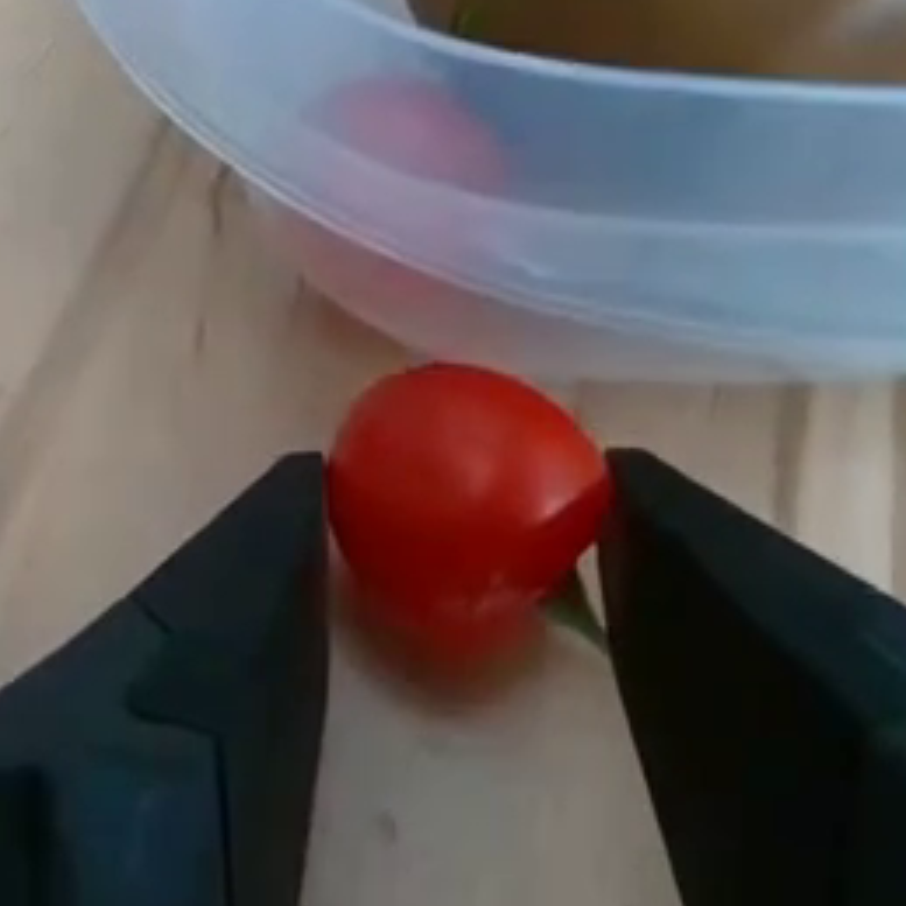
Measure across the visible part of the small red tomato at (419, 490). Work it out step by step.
True size ≈ 2.4 cm
Edge pixels: (338, 436), (562, 585)
Apparent size = sqrt((562 - 338)^2 + (585 - 436)^2) = 269 px
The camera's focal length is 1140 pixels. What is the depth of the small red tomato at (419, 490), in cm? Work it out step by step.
Depth = focal length * true size / apparent size = 1140 * 2.4 / 269 = 10.2 cm
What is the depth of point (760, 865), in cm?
7.1
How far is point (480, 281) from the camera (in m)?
0.105
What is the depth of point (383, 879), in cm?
9.6
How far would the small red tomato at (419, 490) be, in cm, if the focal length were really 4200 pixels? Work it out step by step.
Depth = focal length * true size / apparent size = 4200 * 2.4 / 269 = 37.5 cm
